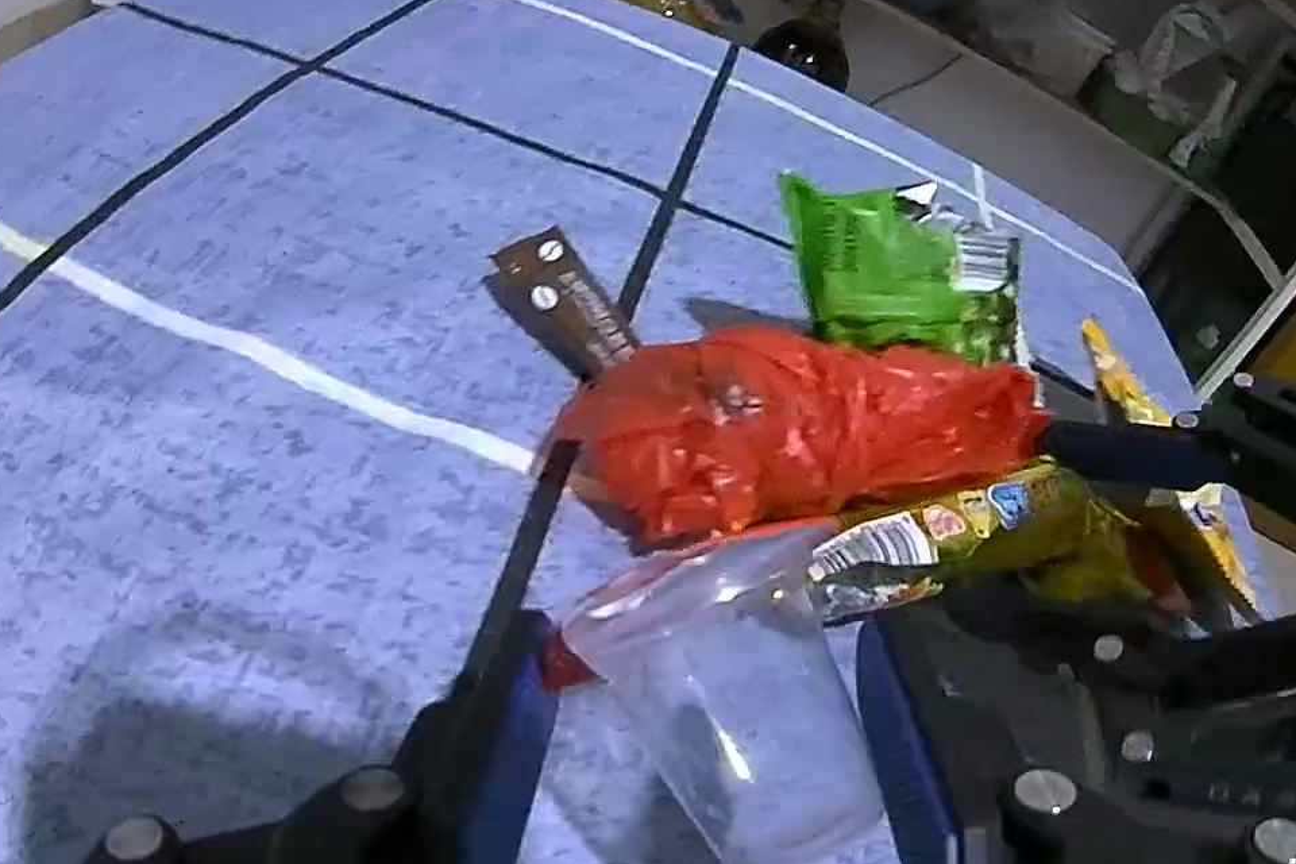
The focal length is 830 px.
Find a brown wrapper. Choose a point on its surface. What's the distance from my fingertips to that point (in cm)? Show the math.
Where the fingertips would meet: at (703, 629), depth ≈ 13.1 cm
Brown wrapper: at (569, 312), depth ≈ 23.3 cm
Forward = object depth - fingertip depth = 23.3 - 13.1 = 10.2 cm
Right of the fingertips ≈ -3.8 cm
Down from the fingertips ≈ -6.3 cm
Total distance = √(forward² + right² + down²) = √(10.2² + (-3.8)² + (-6.3)²) = 12.6 cm
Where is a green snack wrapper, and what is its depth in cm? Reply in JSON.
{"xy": [893, 272], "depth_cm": 22.1}
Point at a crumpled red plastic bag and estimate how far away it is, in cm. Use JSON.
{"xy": [798, 434], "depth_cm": 18.9}
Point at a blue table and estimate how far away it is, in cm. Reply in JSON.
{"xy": [42, 434], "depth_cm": 14.7}
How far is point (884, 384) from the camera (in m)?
0.20
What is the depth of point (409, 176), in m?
0.27
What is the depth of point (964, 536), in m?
0.20
